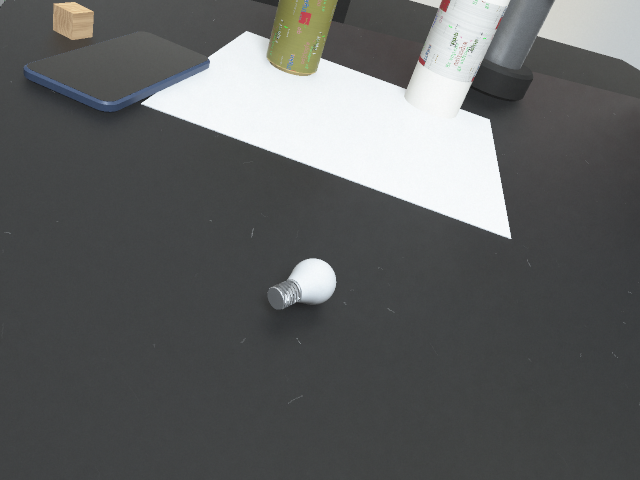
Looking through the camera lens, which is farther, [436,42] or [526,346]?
[436,42]

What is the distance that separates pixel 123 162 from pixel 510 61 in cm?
52.3

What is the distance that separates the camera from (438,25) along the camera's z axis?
533 millimetres

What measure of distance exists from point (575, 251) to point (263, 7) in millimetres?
505

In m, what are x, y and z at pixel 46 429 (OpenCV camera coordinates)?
(-0.094, 0.065, 0.190)

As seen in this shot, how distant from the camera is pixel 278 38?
1.726 ft

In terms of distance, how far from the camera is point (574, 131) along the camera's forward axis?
0.674 m

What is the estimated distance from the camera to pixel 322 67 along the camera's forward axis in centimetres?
58.7

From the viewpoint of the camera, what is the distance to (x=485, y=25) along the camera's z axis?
51.7 cm

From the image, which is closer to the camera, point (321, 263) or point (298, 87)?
point (321, 263)

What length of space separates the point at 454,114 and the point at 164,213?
370mm

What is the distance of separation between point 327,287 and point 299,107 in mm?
254

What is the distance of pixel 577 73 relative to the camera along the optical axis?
4.479 metres

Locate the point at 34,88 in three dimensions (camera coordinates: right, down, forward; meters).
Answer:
(-0.194, -0.103, 0.376)

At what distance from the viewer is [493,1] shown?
50.4cm

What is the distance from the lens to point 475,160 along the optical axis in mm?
502

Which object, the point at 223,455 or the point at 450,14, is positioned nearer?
the point at 223,455
